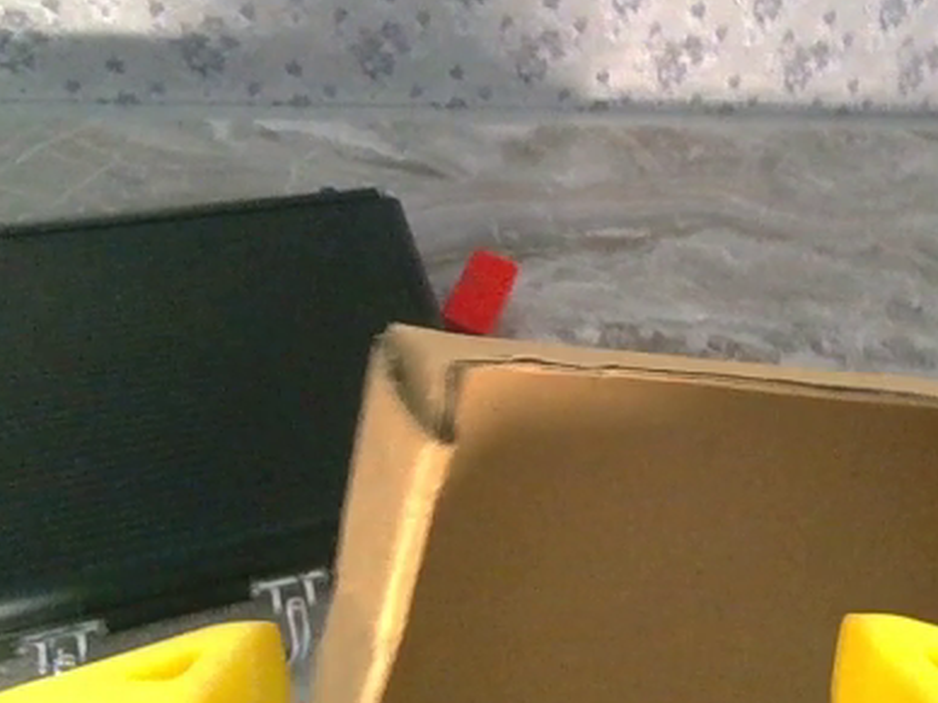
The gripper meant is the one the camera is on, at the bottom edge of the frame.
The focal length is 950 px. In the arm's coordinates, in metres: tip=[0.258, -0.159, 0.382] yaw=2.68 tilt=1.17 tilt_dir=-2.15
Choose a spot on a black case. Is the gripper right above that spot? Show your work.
Black case: at (51, 423)
Where the gripper would land: below the image
Error right in the image ≈ -0.149 m
Error up in the image ≈ 0.196 m
Image right, in the arm's axes = (cos(yaw), sin(yaw)) = (cos(2.68), sin(2.68)) = (-0.895, 0.445)
Image up, in the arm's axes = (-sin(yaw), cos(yaw)) = (-0.445, -0.895)
Move = error right × image right + error up × image up = -0.149 × (-0.895, 0.445) + 0.196 × (-0.445, -0.895) = (0.046, -0.242) m
Goal = tip + move = (0.258, -0.159) + (0.046, -0.242) = (0.304, -0.401) m
Distance to move = √(0.046² + (-0.242)²) = 0.246 m
Lined up (within 0.02 m)? 0.246 ≥ 0.02, so no
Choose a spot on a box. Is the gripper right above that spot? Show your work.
Box: at (610, 554)
Where the gripper would land: below the image
Error right in the image ≈ 0.038 m
Error up in the image ≈ 0.065 m
Image right, in the arm's axes = (cos(yaw), sin(yaw)) = (cos(2.68), sin(2.68)) = (-0.895, 0.445)
Image up, in the arm's axes = (-sin(yaw), cos(yaw)) = (-0.445, -0.895)
Move = error right × image right + error up × image up = 0.038 × (-0.895, 0.445) + 0.065 × (-0.445, -0.895) = (-0.063, -0.041) m
Goal = tip + move = (0.258, -0.159) + (-0.063, -0.041) = (0.195, -0.200) m
Distance to move = √((-0.063)² + (-0.041)²) = 0.075 m
Lined up (within 0.02 m)? 0.075 ≥ 0.02, so no
